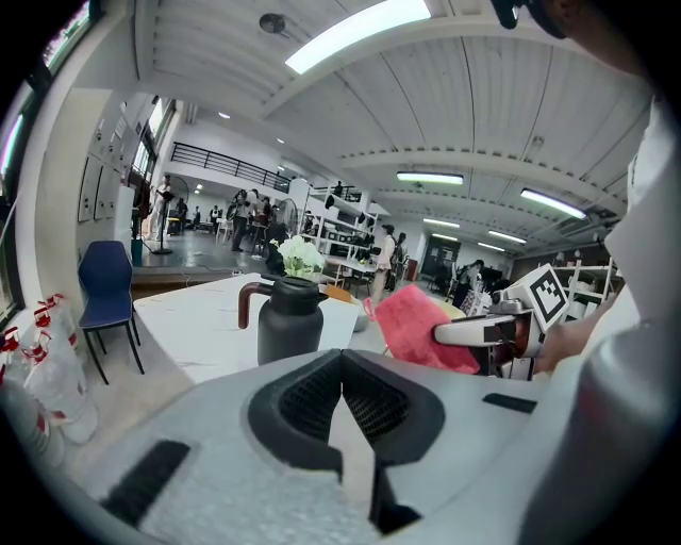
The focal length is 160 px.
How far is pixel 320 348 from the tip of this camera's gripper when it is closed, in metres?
0.386

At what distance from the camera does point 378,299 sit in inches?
123.06

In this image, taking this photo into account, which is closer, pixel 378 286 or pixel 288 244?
pixel 288 244

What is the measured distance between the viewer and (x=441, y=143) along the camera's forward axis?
1.820m

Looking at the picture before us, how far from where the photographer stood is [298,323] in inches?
10.86

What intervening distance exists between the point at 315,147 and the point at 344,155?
67.3 cm

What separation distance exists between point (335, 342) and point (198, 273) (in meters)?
2.411

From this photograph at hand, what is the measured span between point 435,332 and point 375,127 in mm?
2901

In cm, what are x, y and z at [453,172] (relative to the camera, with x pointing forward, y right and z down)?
(245.0, 219.9, -188.3)

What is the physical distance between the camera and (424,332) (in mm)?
199

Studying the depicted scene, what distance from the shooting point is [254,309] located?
0.565m

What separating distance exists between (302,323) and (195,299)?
1.713ft

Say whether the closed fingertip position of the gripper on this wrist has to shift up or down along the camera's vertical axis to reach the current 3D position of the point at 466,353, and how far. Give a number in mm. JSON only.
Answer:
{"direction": "down", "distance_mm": 58}

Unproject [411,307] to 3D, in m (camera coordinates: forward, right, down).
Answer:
(0.216, 0.101, 0.053)

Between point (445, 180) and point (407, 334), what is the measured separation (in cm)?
309.4

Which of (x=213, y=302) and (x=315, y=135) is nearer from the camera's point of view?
(x=213, y=302)

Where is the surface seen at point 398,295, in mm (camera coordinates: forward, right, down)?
(229, 86, 38)

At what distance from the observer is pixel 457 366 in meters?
0.170

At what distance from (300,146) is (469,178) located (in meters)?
3.346

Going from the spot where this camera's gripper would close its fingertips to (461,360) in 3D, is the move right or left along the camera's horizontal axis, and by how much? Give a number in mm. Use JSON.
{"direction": "right", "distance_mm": 155}

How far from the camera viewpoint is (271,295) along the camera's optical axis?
0.939ft

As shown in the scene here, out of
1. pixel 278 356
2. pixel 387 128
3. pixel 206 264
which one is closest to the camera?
pixel 278 356

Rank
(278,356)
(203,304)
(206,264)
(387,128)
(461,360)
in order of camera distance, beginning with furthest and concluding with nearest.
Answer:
1. (206,264)
2. (387,128)
3. (203,304)
4. (278,356)
5. (461,360)

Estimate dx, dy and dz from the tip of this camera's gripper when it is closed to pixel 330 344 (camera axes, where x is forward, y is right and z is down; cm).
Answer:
(36.8, -3.9, 18.1)

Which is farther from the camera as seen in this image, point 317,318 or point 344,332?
point 344,332

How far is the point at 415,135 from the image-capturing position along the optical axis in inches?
73.92

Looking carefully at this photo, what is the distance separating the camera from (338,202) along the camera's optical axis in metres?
2.962
